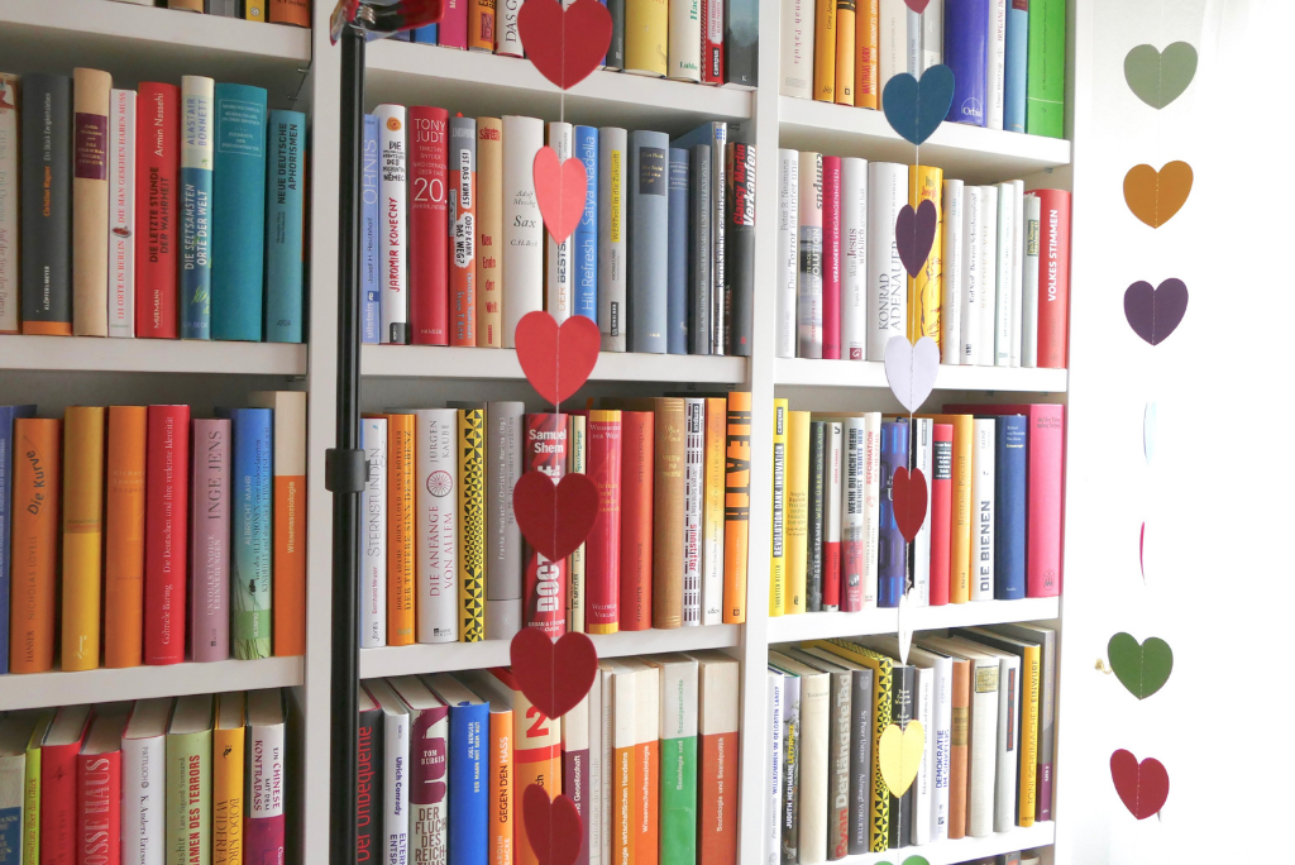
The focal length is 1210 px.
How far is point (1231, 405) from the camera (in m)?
1.26
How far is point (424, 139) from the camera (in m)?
1.06
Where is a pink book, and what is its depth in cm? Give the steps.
Location: (210, 541)
Edge pixels: (210, 420), (210, 658)
Size in the image = 658 − 420 = 238 px
True size ≈ 19.9 cm
Distance = focal length × true size ÷ size in the image = 1210 × 19.9 ÷ 238 = 101.2 cm
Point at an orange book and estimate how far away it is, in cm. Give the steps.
Location: (84, 535)
Edge pixels: (77, 669), (86, 406)
Size in the image = √((86 − 77)² + (669 − 406)²) = 263 px
True size ≈ 21.4 cm
Distance = focal length × true size ÷ size in the image = 1210 × 21.4 ÷ 263 = 98.5 cm
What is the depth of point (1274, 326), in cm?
121.9
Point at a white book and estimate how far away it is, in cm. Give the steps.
Location: (119, 215)
Edge pixels: (116, 334), (122, 91)
Size in the image = √((122 − 116)² + (334 − 91)²) = 243 px
True size ≈ 19.8 cm
Distance = focal length × true size ÷ size in the image = 1210 × 19.8 ÷ 243 = 98.6 cm
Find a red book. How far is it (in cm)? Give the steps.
Location: (165, 533)
Edge pixels: (162, 662), (170, 406)
Size in the image = √((170 − 162)² + (662 − 406)²) = 256 px
True size ≈ 21.2 cm
Distance = focal length × true size ÷ size in the image = 1210 × 21.2 ÷ 256 = 100.2 cm
